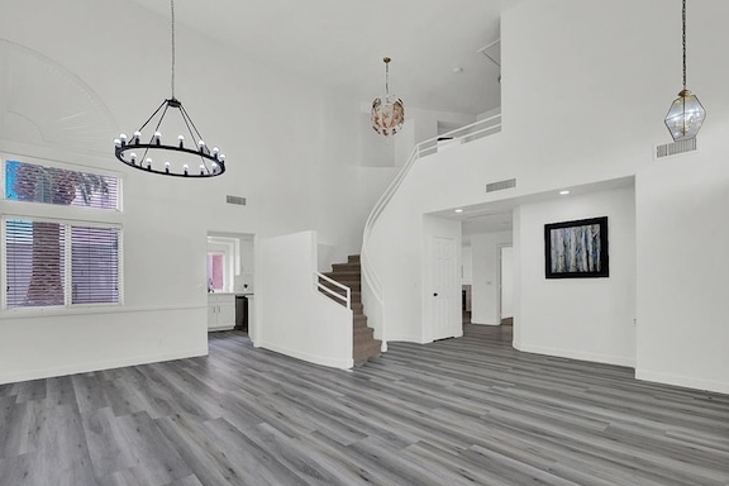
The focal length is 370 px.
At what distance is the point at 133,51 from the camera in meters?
6.89

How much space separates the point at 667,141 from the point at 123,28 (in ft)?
29.3

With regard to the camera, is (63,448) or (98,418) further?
(98,418)

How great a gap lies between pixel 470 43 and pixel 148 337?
8.74 meters

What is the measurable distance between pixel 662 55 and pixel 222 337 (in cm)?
1016

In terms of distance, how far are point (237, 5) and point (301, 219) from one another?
14.3 ft

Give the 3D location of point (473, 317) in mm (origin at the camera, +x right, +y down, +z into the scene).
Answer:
(3423, 2309, 11230)

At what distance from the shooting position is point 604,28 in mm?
5514

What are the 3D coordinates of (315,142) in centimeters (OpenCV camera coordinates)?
(-122, -254, 943)

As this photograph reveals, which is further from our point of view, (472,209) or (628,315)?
(472,209)

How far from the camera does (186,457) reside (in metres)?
3.07

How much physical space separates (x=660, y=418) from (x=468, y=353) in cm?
341

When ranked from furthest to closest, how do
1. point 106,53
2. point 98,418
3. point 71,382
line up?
point 106,53 → point 71,382 → point 98,418

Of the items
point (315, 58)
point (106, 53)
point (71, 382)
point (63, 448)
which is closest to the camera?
point (63, 448)

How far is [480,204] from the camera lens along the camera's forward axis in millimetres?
7063

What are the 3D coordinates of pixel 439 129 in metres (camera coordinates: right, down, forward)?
(2.41, -3.58, 11.65)

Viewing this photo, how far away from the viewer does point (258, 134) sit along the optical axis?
8.39 meters

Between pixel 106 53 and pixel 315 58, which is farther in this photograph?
pixel 315 58

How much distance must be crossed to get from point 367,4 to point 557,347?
720cm

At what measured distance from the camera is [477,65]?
8859 mm

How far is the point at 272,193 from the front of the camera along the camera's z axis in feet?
27.9

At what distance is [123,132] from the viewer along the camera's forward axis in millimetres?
6708

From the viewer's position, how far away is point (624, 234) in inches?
231
